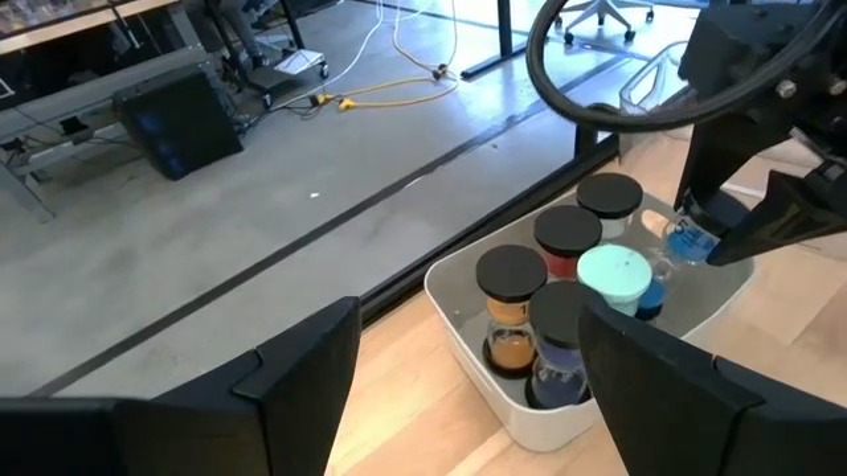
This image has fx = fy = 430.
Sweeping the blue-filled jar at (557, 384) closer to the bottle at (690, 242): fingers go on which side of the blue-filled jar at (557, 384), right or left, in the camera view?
Left
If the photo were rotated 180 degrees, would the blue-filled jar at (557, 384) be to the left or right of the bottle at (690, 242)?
Right
